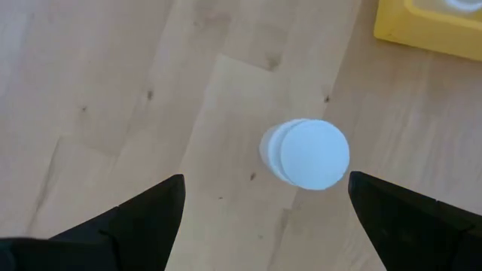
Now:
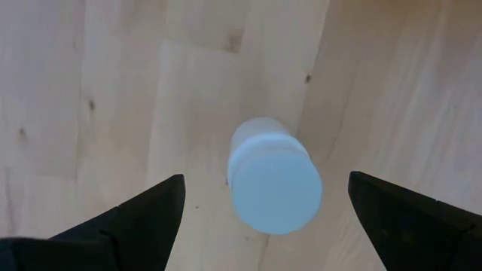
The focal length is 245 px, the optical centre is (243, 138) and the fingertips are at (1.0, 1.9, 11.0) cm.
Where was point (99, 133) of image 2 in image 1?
[150, 120]
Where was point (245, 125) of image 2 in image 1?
[275, 127]
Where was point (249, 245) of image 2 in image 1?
[263, 242]
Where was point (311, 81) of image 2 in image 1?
[329, 101]
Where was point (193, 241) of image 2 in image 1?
[210, 233]
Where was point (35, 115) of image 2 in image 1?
[100, 97]
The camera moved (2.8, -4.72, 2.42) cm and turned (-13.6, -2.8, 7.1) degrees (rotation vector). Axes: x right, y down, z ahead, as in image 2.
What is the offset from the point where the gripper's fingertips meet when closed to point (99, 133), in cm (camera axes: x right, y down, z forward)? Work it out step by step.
In image 1: (150, 120)
Lens distortion: small
Corrected for the turn = (150, 120) rotated by (13.6, 2.8, -7.1) degrees = (155, 72)
Disparity in y = 72 − 133 = -61 px
Pixels from centre = 72 − 138 = -66 px
Depth = (focal length × move down − pixels from centre × move ahead) / disparity = (245 × (-4.72) − (-66) × 2.42) / (-61) = (-1156.4 − (-159.72)) / (-61) = -996.68 / (-61) = 16.3 cm
Right of the camera = (x − centre x) × depth / focal length = (99 − 243) × 16.3 / 245 = -9.6 cm
Down from the camera = (y − centre y) × depth / focal length = (133 − 138) × 16.3 / 245 = -0.3 cm
Offset = (right, down, depth) − fingertips = (-9.6, -0.3, 16.3) − (1.0, 1.9, 11.0) = (-10.6, -2.2, 5.3) cm
If I closed now, would that point be between the fingertips? no
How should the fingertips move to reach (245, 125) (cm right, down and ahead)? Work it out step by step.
In image 1: (275, 127)
Lens distortion: small
Corrected for the turn = (275, 127) rotated by (13.6, 2.8, -7.1) degrees = (283, 62)
Disparity in y = 62 − 125 = -63 px
Pixels from centre = 62 − 138 = -76 px
Depth = (focal length × move down − pixels from centre × move ahead) / disparity = (245 × (-4.72) − (-76) × 2.42) / (-63) = (-1156.4 − (-183.92)) / (-63) = -972.48 / (-63) = 15.4 cm
Right of the camera = (x − centre x) × depth / focal length = (245 − 243) × 15.4 / 245 = 0.1 cm
Down from the camera = (y − centre y) × depth / focal length = (125 − 138) × 15.4 / 245 = -0.8 cm
Offset = (right, down, depth) − fingertips = (0.1, -0.8, 15.4) − (1.0, 1.9, 11.0) = (-0.9, -2.7, 4.4) cm
If I closed now, would that point be between the fingertips? no
